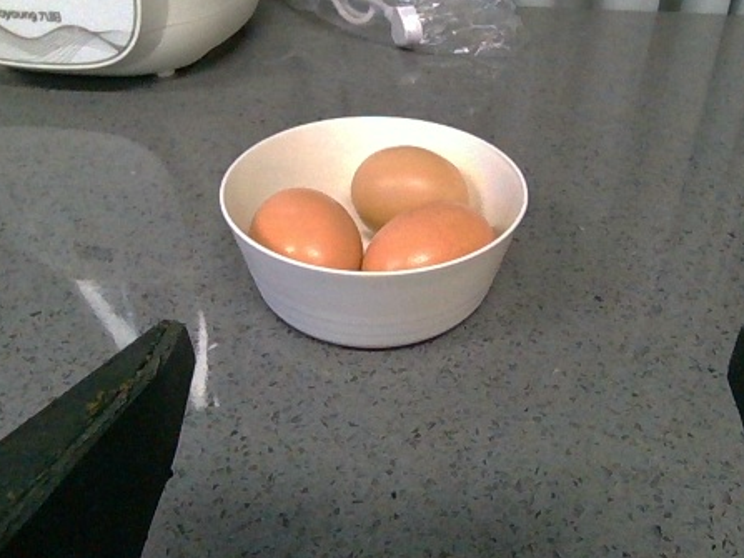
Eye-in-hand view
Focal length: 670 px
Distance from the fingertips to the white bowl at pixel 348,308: 13 cm.
